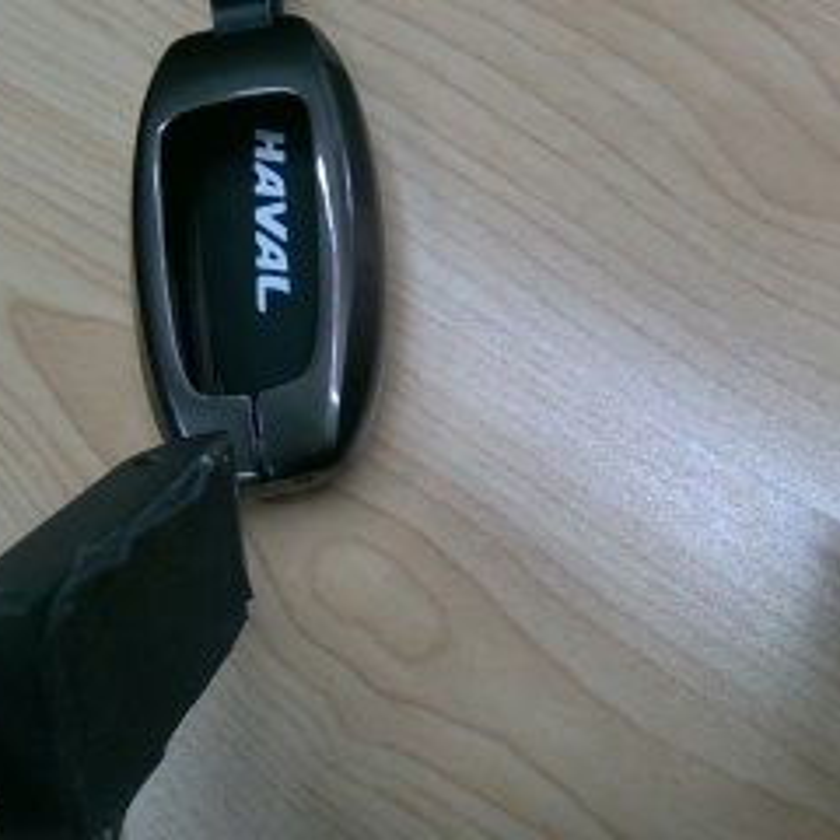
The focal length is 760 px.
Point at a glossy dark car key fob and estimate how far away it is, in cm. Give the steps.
Location: (257, 180)
Edges: (134, 254), (379, 237)
Span in pixels = sqrt((379 - 134)^2 + (254 - 237)^2) = 246 px
Physical span ≈ 3.9 cm
Distance = focal length * physical span / span in pixels = 760 * 3.9 / 246 = 12.0 cm
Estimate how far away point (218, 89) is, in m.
0.130
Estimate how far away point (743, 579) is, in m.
0.113
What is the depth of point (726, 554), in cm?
11.5
